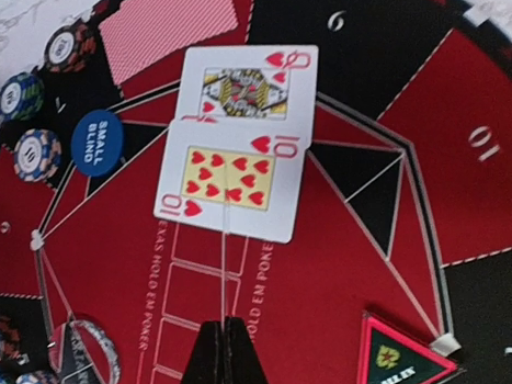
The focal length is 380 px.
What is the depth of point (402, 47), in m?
0.20
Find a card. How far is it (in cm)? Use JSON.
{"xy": [228, 178], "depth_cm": 22.4}
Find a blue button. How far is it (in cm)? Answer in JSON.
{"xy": [99, 135], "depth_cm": 26.1}
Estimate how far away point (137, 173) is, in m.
0.25
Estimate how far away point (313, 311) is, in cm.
19.0
